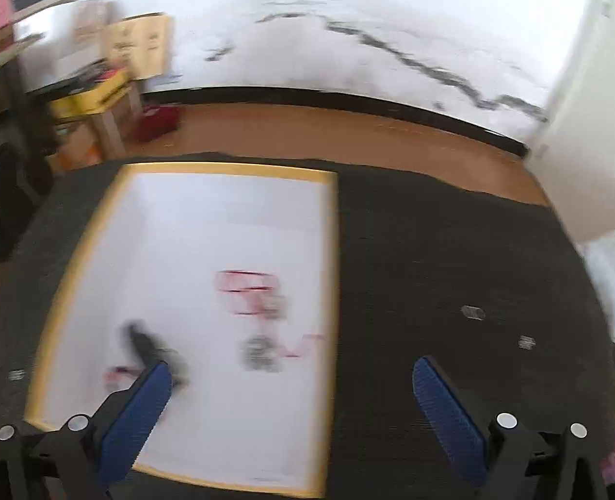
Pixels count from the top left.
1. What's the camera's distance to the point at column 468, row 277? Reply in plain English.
From the lens, the point at column 468, row 277 is about 39.4cm away.
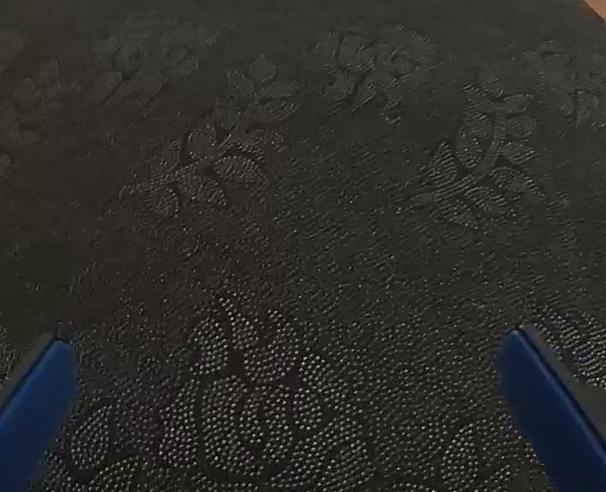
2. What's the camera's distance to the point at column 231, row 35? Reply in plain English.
From the lens, the point at column 231, row 35 is about 36.3cm away.
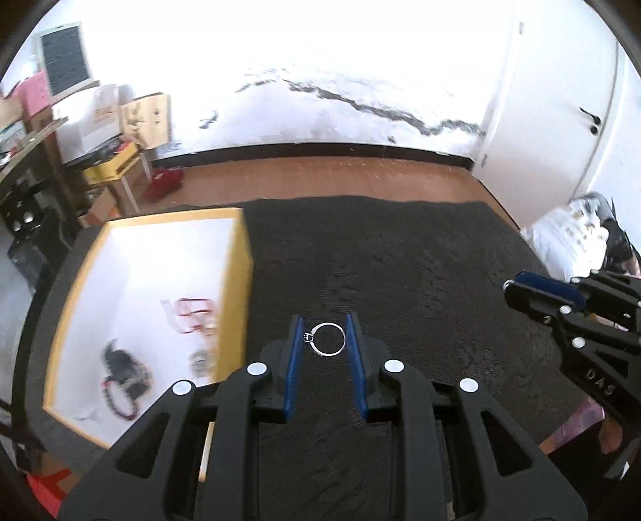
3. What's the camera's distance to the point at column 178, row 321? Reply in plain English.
From the lens, the point at column 178, row 321 is about 30.0cm away.
